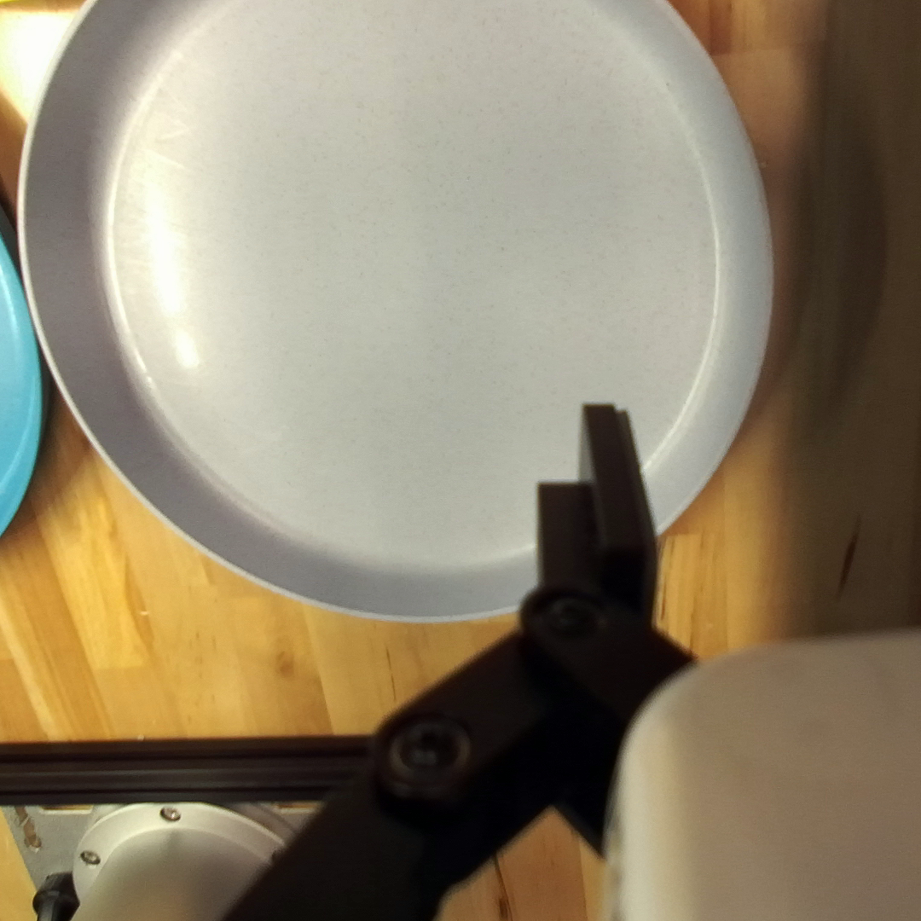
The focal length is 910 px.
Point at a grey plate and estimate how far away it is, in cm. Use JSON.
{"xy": [402, 290], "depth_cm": 32.1}
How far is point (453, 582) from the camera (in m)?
0.362
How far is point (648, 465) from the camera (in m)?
0.337
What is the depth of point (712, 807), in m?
0.067
